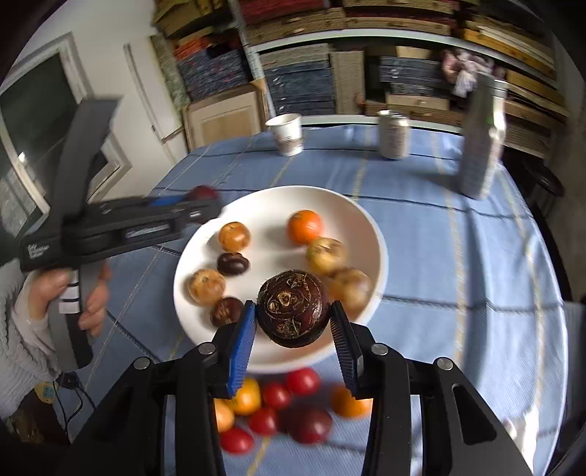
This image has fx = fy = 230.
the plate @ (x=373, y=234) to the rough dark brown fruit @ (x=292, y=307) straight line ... 16.5 cm
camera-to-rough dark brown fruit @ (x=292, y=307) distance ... 11.3 cm
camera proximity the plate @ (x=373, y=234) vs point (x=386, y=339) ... point (x=386, y=339)
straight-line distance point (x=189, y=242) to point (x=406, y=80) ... 122.8 cm
